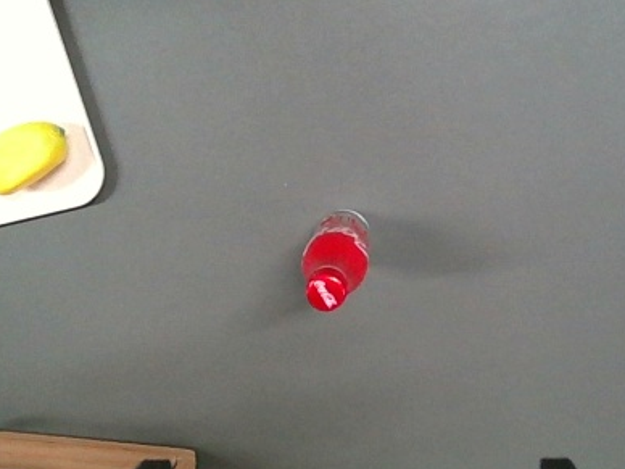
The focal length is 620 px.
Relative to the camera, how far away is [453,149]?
0.573 metres

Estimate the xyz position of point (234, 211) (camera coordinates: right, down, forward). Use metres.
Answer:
(-0.072, -0.021, 0.603)

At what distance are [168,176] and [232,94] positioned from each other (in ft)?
0.321

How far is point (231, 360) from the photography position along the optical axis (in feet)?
2.081

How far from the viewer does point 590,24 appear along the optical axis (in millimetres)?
540

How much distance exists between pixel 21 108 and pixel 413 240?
37.7 centimetres

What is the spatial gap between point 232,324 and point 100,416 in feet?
0.565

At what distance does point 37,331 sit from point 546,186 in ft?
1.699

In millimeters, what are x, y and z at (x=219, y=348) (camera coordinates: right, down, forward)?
(-91, 115, 633)

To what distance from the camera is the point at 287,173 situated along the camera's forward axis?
59.2 cm

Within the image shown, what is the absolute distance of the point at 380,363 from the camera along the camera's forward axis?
0.623 m

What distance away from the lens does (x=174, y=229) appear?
2.007 feet

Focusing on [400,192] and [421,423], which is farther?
[421,423]

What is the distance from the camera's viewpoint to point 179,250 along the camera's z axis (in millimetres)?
616

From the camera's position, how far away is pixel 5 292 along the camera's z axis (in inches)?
25.13

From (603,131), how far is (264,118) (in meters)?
0.316

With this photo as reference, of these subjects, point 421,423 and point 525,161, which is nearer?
point 525,161

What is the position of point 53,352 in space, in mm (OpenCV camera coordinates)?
(-255, 118, 648)

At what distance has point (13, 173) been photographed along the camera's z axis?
22.61 inches

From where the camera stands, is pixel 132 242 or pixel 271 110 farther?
pixel 132 242

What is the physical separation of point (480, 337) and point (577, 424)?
0.481 ft
